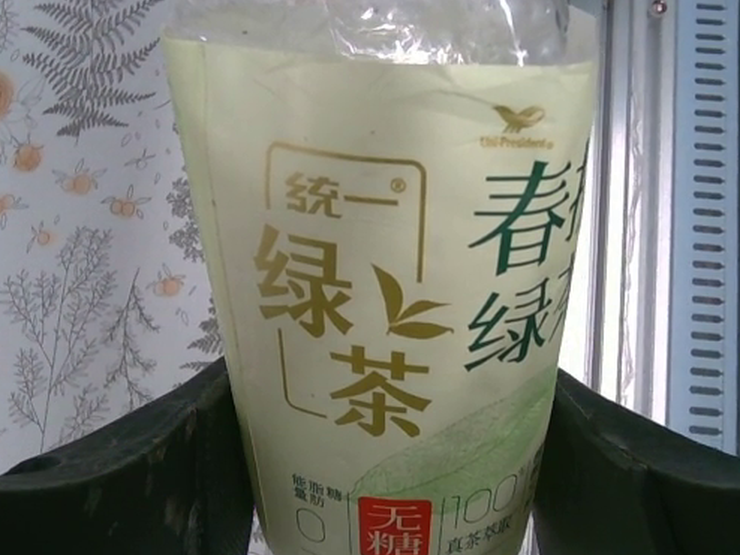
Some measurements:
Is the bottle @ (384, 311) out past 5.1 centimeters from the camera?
yes
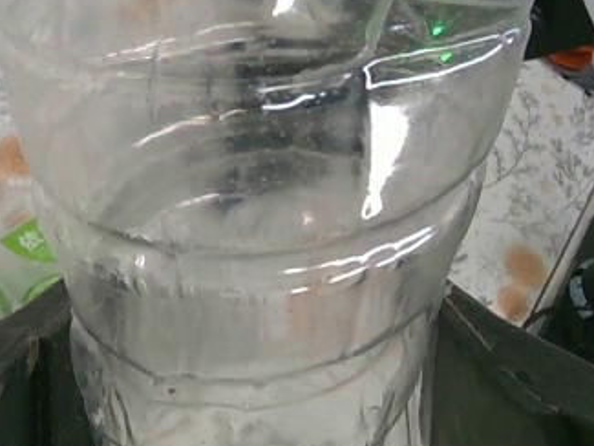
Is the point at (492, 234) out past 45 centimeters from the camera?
yes
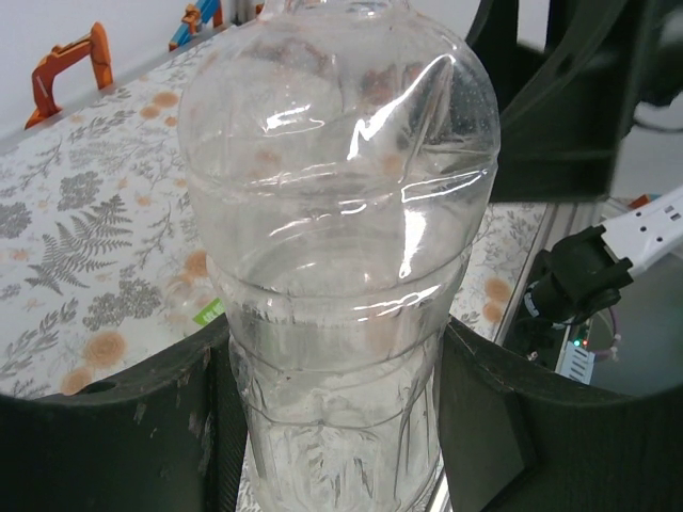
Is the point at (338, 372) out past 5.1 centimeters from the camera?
yes
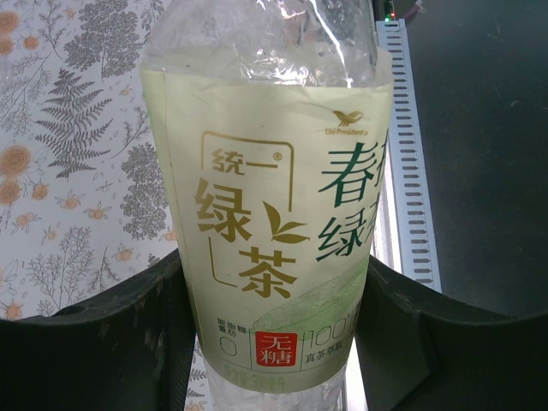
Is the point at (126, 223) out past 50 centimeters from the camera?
no
